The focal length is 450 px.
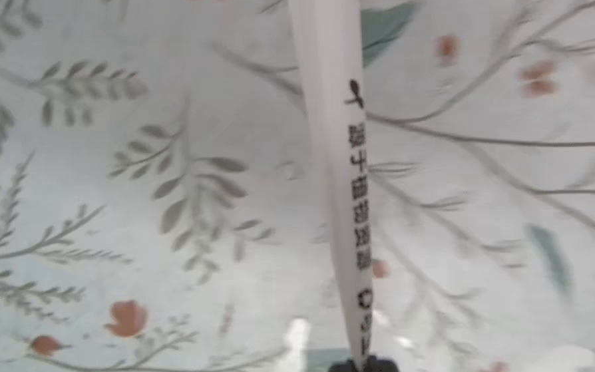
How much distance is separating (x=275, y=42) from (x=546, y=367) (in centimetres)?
14.2

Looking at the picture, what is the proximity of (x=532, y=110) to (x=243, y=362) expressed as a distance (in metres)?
0.118

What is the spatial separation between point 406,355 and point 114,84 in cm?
12.0

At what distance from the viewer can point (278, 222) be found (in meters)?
0.143

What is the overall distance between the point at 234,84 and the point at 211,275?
54 millimetres

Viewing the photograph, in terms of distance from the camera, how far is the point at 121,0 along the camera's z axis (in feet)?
0.415

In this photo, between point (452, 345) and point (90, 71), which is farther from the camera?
point (452, 345)

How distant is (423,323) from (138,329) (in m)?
0.089

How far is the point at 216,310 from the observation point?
0.148 m

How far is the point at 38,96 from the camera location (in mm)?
134

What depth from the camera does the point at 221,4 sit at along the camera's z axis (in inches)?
5.01

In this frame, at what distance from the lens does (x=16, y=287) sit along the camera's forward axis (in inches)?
5.86

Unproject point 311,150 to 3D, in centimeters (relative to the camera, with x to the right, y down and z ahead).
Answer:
(0.5, -1.1, 13.7)

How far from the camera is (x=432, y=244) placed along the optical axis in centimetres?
14.5

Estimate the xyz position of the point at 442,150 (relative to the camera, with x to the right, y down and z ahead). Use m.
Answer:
(0.046, -0.011, 0.137)

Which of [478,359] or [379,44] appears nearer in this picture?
[379,44]

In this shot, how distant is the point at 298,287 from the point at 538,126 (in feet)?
0.298

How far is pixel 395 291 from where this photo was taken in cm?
14.9

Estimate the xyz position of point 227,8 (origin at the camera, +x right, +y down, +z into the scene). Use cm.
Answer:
(-1.9, -4.7, 12.8)

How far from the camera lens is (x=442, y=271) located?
0.482 ft
